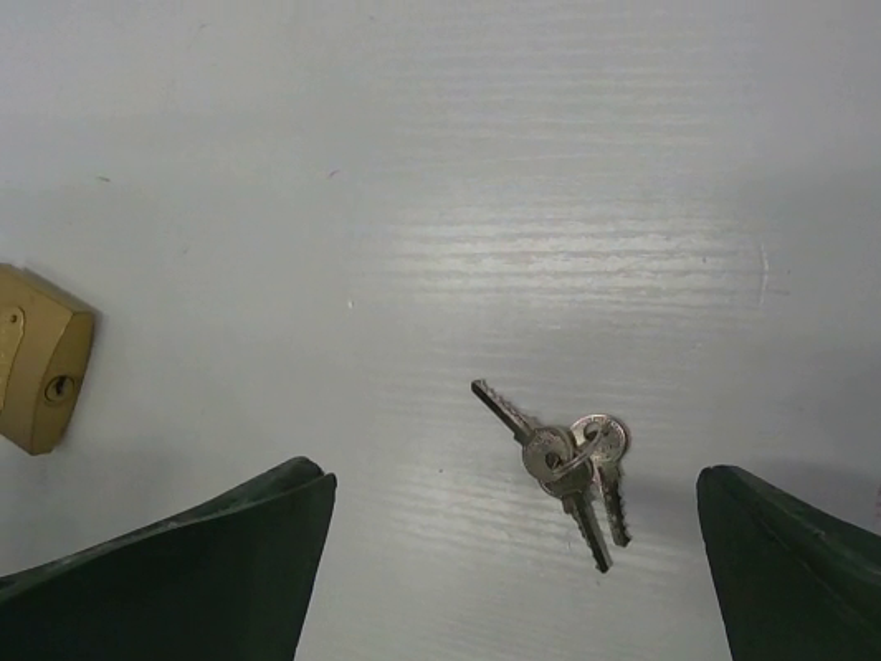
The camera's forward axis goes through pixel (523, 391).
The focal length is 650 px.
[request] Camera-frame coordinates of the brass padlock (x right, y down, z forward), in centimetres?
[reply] (-19.3, -2.6, 25.8)
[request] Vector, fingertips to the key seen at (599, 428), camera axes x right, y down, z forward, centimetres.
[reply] (2.6, -0.7, 5.6)
